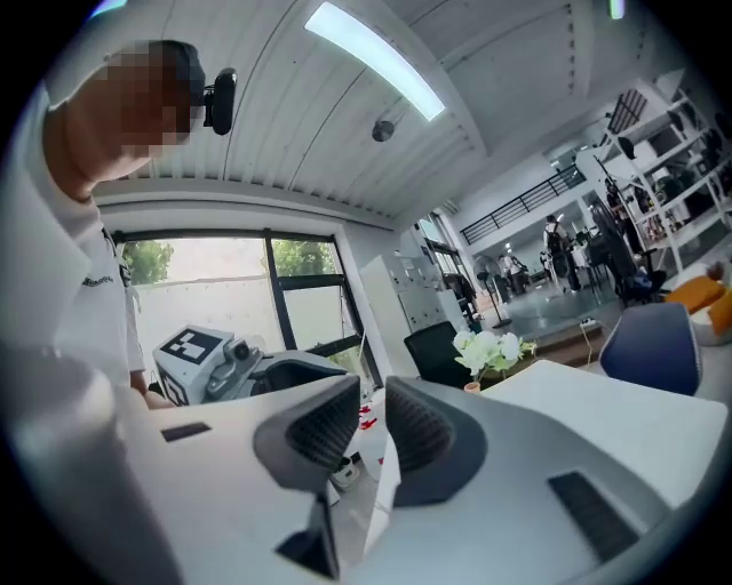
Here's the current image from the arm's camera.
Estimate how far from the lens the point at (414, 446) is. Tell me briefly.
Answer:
Somewhere near 0.2 feet.
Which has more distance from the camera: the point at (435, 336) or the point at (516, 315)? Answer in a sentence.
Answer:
The point at (516, 315) is the more distant one.
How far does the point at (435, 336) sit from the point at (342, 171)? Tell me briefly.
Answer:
About 6.7 feet.
